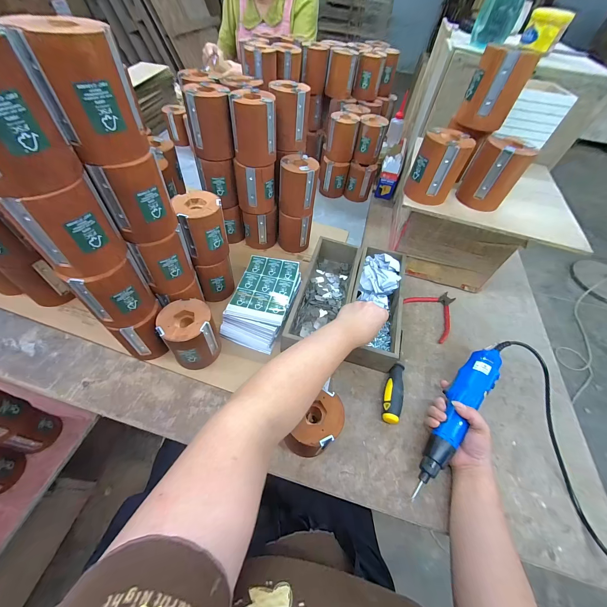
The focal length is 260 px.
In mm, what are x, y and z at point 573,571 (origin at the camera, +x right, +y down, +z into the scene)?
(356, 354, 344)

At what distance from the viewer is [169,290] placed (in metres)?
0.409

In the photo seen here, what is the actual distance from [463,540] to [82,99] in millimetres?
634

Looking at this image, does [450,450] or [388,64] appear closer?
[450,450]

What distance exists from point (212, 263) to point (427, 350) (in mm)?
448

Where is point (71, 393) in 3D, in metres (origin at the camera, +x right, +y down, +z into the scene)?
(-0.372, 0.145, 0.419)

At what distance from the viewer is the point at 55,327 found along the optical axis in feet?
1.561

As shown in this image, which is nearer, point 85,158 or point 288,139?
point 85,158

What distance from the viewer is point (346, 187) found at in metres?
0.791

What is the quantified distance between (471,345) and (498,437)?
173 mm

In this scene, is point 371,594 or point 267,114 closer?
point 371,594

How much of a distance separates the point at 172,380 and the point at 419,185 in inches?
21.52

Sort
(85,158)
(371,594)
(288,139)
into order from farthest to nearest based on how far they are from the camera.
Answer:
(288,139) → (85,158) → (371,594)

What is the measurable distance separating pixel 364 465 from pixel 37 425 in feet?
2.085

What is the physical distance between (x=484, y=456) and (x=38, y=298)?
30.81 inches

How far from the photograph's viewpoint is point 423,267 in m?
0.622

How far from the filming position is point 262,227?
602 millimetres

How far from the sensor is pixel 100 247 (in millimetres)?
292

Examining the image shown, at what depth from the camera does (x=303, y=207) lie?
0.564 meters

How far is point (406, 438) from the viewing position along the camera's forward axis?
42.8 centimetres

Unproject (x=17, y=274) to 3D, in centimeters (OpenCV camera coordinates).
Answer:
(-47.5, -4.9, 43.4)

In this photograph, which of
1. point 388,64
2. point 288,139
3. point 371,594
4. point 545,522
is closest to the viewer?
point 371,594

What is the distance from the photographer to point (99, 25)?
0.752ft
